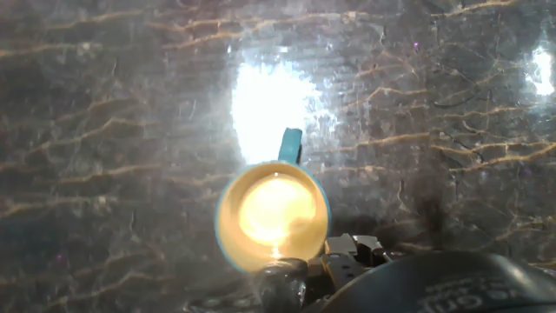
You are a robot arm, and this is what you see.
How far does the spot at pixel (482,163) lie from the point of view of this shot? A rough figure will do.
roughly 386 mm
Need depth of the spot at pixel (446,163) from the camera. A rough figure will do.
roughly 385 mm
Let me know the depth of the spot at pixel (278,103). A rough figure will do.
roughly 380 mm
